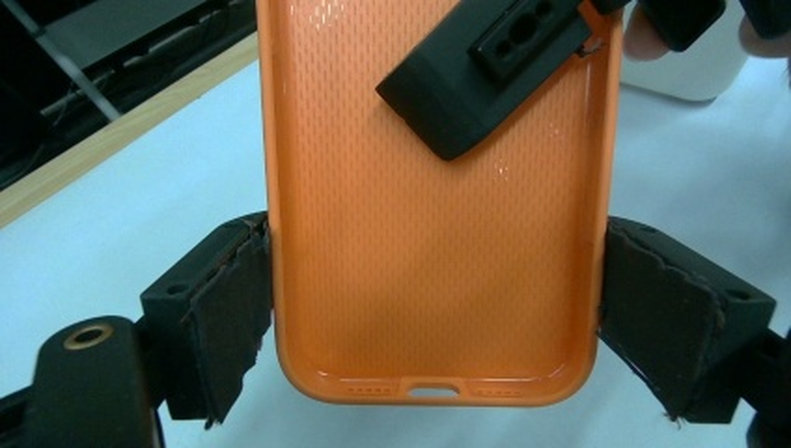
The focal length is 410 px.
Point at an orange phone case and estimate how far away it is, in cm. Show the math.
Location: (437, 256)
Edge pixels: (269, 202), (607, 202)
Apparent size = 607 - 269 = 338 px
True size ≈ 7.5 cm
Depth = focal length · true size / apparent size = 410 · 7.5 / 338 = 9.1 cm
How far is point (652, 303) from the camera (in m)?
0.074
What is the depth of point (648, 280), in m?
0.075
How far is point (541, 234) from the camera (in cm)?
9.4
